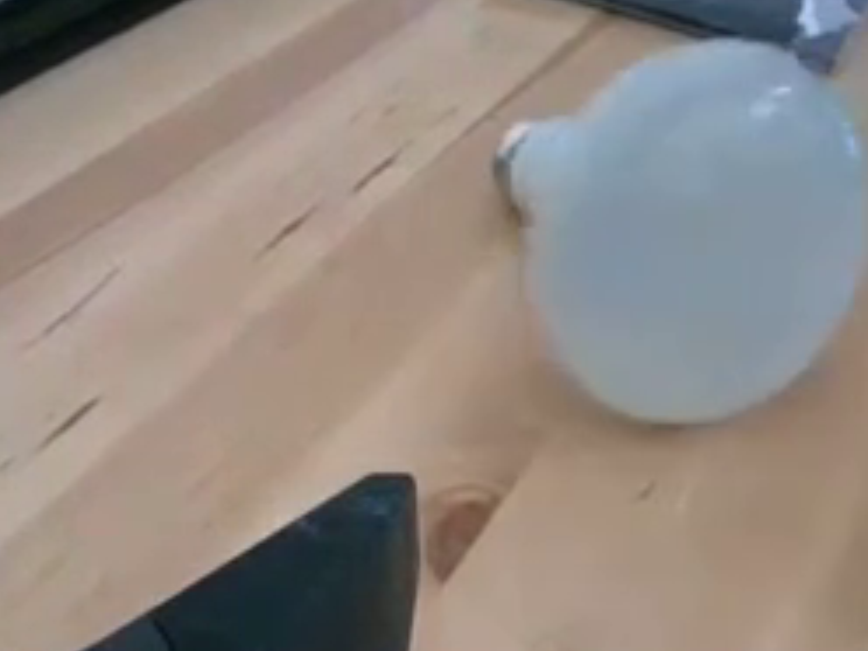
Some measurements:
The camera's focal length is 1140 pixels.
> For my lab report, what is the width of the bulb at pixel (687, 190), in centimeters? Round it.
about 9 cm
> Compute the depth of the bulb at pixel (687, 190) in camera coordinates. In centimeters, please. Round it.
about 26 cm
